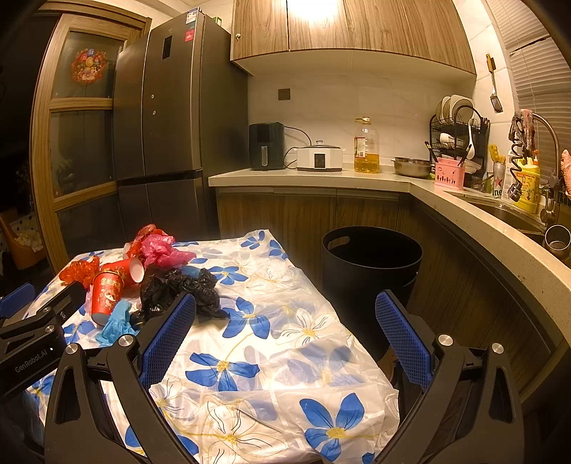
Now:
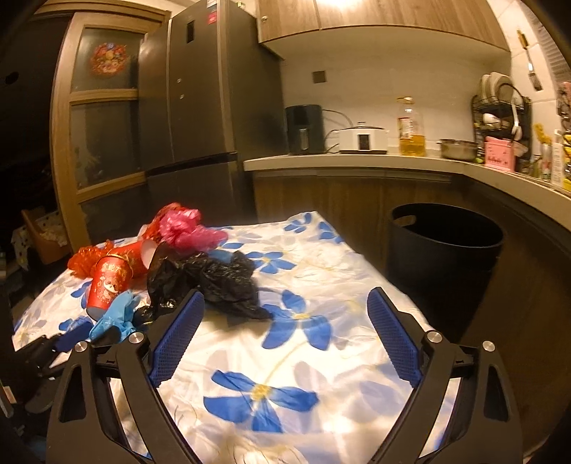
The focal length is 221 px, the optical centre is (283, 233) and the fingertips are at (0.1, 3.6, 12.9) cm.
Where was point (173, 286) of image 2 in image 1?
[160, 295]
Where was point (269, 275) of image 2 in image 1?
[227, 286]
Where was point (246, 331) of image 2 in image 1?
[211, 326]
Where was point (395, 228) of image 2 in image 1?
[324, 251]
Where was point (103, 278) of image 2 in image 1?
[103, 290]
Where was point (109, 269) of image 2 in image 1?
[107, 283]
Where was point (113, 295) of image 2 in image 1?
[113, 303]
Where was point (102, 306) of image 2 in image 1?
[105, 312]
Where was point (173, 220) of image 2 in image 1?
[154, 244]
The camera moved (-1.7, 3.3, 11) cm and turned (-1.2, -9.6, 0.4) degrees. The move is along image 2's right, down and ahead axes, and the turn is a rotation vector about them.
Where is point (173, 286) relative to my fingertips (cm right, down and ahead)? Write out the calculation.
In image 1: (160, 295)
Lens distortion: too large to triangulate
Depth by eye: about 23.2 cm
Right of the camera: about -12.9 cm
Down from the camera: about 6.2 cm
From the fingertips = (right, down, depth) - fingertips = (-12.9, 6.2, 23.2) - (0.1, 3.6, 12.9) = (-13.0, 2.6, 10.3) cm
Would closing now pinch that exact spot? no
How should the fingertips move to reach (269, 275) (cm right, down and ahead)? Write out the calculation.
In image 1: (227, 286)
Lens distortion: small
Without the rotation = (227, 286) rotated by (1.2, 9.6, -0.4) degrees = (266, 280)
Disparity in y = 280 - 275 = 5 px, too small to triangulate
Depth by eye: about 33.4 cm
Right of the camera = (x - centre x) * depth / focal length = (269 - 283) * 33.4 / 221 = -2.1 cm
Down from the camera = (y - centre y) * depth / focal length = (275 - 233) * 33.4 / 221 = 6.3 cm
From the fingertips = (right, down, depth) - fingertips = (-2.1, 6.3, 33.4) - (0.1, 3.6, 12.9) = (-2.2, 2.7, 20.5) cm
Would closing now pinch that exact spot? no
